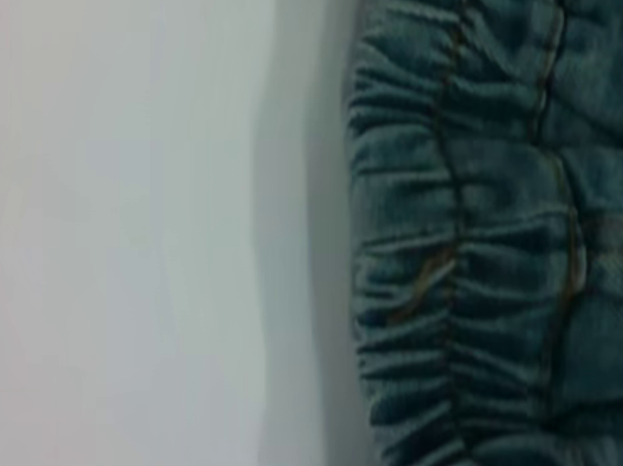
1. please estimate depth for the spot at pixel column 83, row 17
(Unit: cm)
18.4
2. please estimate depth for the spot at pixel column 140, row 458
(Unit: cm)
17.9
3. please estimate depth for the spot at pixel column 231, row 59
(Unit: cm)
19.5
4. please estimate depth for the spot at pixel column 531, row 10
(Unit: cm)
21.3
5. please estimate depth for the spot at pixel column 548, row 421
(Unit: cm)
20.6
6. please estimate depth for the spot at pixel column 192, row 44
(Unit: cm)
19.2
